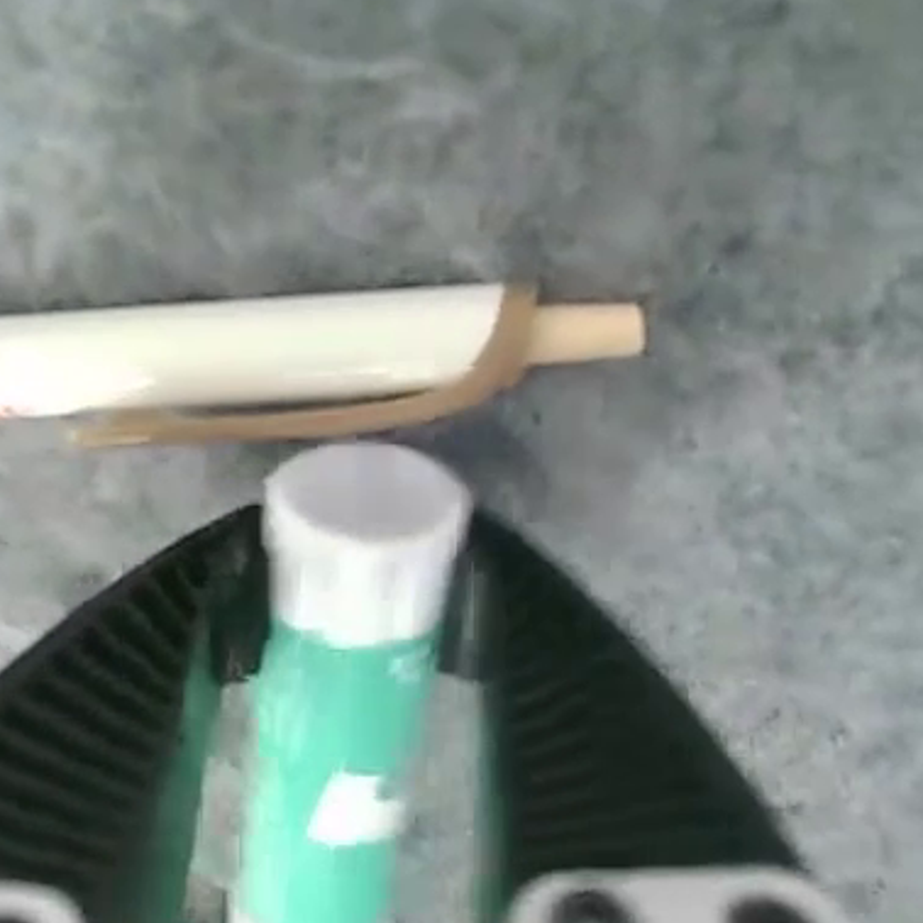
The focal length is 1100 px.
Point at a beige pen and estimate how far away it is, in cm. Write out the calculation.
Pixel: (62, 369)
Opposite edges: (106, 309), (115, 443)
Apparent size = √((115 − 106)² + (443 − 309)²) = 134 px
Physical size ≈ 1.4 cm
Depth = focal length × physical size ÷ apparent size = 1100 × 1.4 ÷ 134 = 11.5 cm
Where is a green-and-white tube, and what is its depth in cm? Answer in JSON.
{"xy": [335, 760], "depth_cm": 11.7}
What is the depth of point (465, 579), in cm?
11.6
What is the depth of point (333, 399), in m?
0.111
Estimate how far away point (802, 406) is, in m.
0.119
